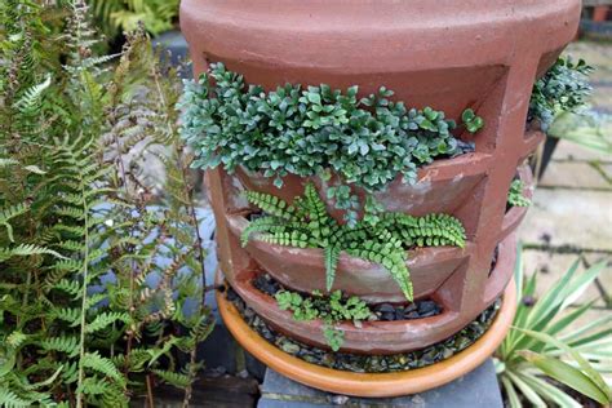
Could you check if the terracotta saucer is closer to the camera than 500mm? (yes/no)
=> no
Could you check if the leafy green groundcover plant at <313, 131> is closer to the camera than 1000mm? (yes/no)
=> yes
Could you check if the maidenhair spleenwort fern at <350, 240> is closer to the camera than 1400mm? (yes/no)
=> yes
